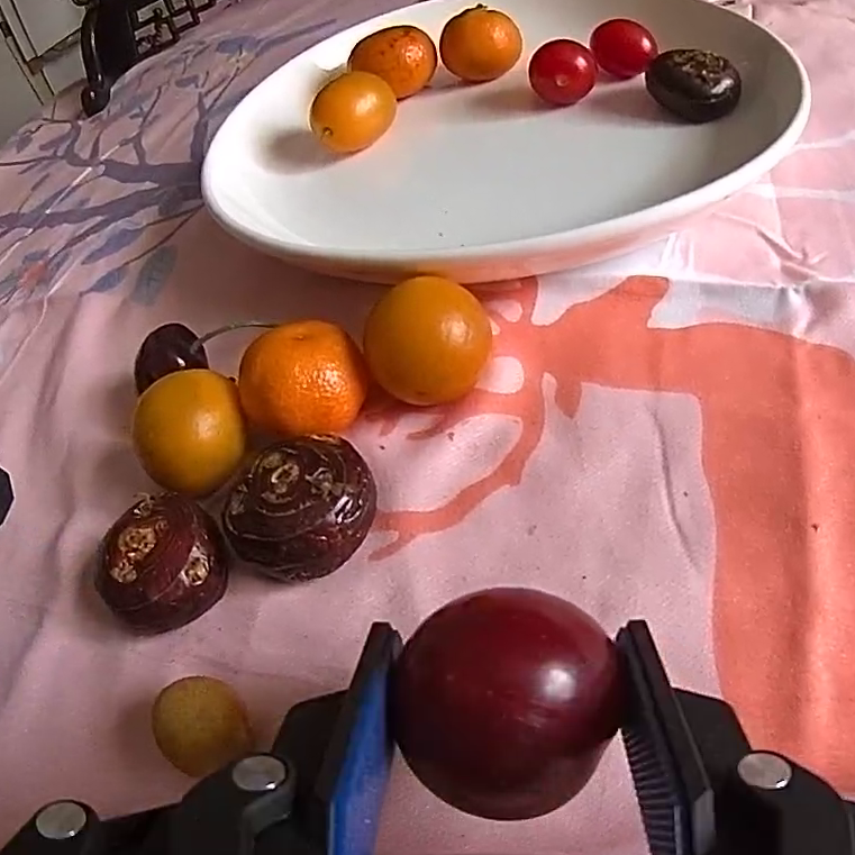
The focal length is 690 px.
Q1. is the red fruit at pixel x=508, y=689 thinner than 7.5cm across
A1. Yes

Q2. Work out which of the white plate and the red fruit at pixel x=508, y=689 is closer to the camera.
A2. The red fruit

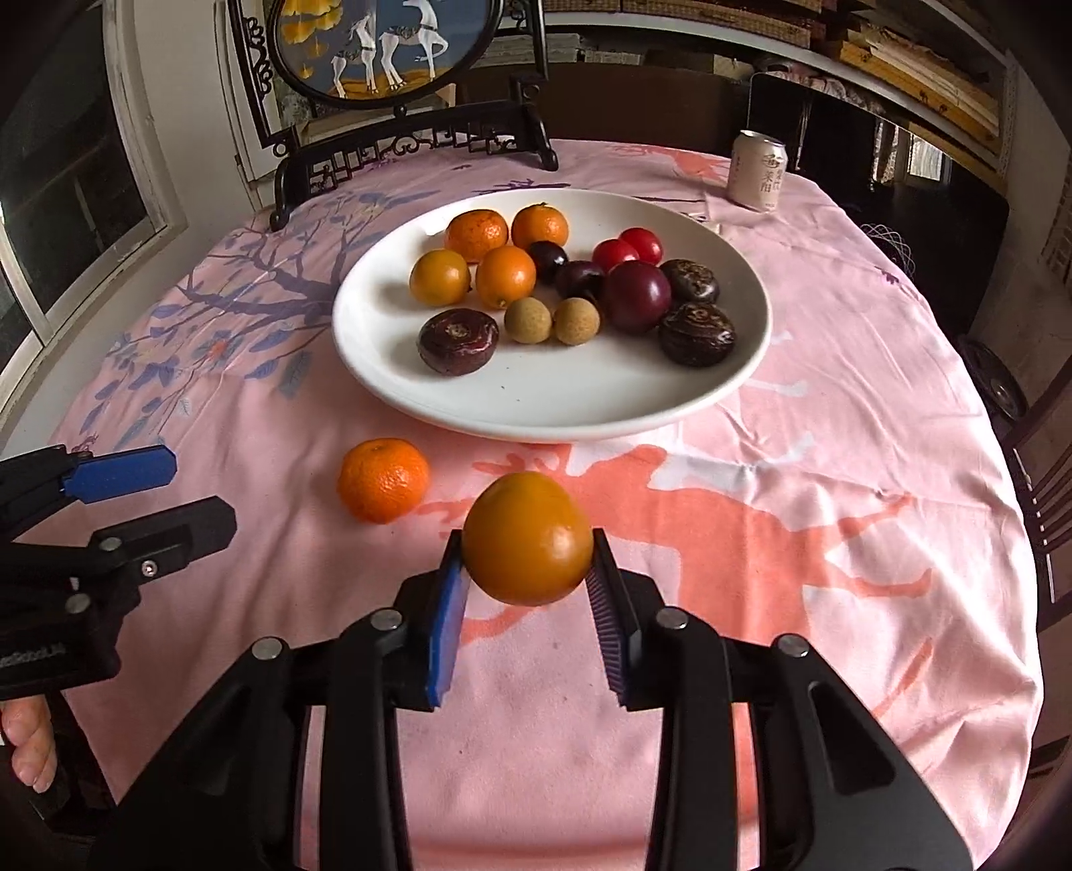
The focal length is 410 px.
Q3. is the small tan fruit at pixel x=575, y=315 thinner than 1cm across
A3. No

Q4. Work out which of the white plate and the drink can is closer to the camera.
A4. The white plate

